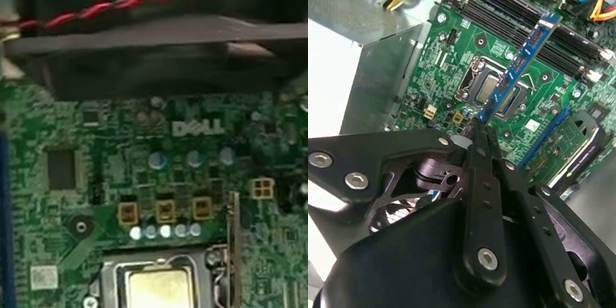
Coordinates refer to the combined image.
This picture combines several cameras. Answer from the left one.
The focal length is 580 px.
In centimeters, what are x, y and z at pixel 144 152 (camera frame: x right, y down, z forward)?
(-0.5, -0.1, 29.2)

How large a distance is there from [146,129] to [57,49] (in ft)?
0.477

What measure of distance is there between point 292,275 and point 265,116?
83 millimetres

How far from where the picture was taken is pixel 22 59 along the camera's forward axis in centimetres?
15.6

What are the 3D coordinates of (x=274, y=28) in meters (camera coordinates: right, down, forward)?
(0.031, -0.033, 0.148)

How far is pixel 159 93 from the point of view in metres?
0.251

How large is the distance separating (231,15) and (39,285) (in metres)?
0.189

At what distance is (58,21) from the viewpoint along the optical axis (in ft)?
0.488

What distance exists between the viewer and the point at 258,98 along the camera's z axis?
29.1 cm

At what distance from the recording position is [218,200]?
0.950ft

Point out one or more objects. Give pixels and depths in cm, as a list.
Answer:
- processor socket [159,302]: 28.2 cm

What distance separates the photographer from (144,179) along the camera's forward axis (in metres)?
0.291

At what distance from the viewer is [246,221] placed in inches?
11.34

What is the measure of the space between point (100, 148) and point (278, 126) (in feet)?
0.299

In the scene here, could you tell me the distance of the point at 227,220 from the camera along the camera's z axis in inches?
11.29
